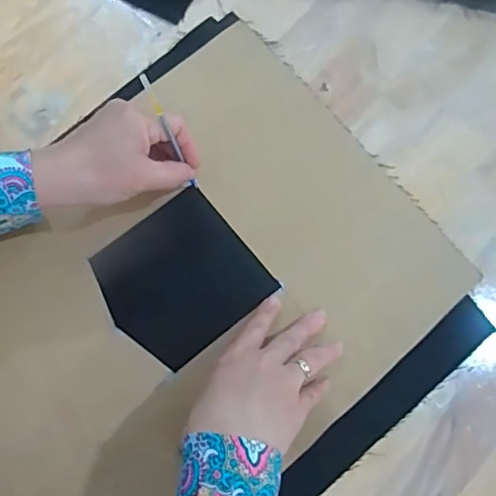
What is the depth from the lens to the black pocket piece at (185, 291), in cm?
43.1
